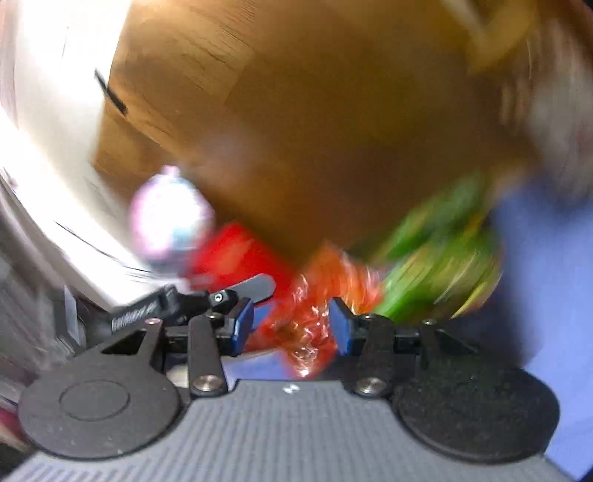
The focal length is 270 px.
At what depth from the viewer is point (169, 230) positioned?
366mm

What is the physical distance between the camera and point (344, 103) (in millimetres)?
272

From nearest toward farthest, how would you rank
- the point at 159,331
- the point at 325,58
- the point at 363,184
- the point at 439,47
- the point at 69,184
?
1. the point at 159,331
2. the point at 439,47
3. the point at 325,58
4. the point at 363,184
5. the point at 69,184

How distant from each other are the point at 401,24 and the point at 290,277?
389mm

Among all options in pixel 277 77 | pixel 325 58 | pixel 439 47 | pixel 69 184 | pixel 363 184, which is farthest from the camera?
pixel 69 184

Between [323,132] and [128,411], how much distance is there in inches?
12.50

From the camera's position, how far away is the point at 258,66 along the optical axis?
27.0 cm

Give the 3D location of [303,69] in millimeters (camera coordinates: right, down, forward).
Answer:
(16, -181, 258)

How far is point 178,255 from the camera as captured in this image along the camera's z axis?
379mm

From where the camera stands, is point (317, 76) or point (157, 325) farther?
point (317, 76)

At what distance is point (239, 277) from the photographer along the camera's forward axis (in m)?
0.396

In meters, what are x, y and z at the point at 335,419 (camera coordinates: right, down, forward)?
(0.009, 0.036, 0.045)

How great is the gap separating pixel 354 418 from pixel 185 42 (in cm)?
38.8

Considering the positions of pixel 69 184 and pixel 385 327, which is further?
pixel 69 184

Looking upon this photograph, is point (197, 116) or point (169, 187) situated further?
point (169, 187)

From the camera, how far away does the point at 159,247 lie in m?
0.359

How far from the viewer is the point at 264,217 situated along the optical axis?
443mm

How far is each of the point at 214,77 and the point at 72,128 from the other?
464mm

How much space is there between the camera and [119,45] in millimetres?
294

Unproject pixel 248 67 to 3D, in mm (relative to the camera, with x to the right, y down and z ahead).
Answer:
(-46, -197, 274)

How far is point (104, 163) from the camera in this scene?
502 millimetres

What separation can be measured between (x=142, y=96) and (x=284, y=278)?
1.244 ft

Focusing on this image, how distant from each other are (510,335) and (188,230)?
1.286 ft
